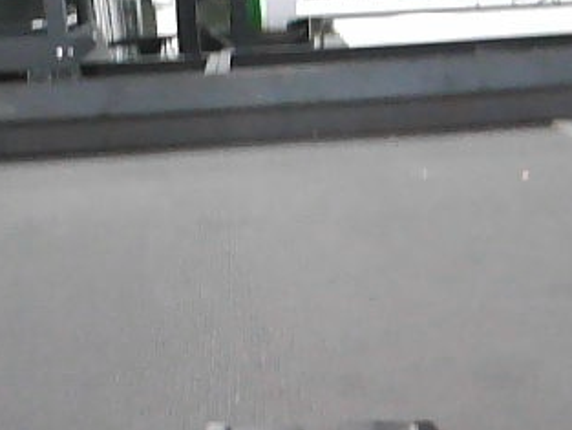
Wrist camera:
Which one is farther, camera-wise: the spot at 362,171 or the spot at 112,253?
the spot at 362,171
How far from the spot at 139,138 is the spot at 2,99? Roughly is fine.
approx. 15 centimeters
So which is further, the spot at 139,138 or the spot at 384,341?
the spot at 139,138
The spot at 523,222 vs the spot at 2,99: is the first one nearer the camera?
yes
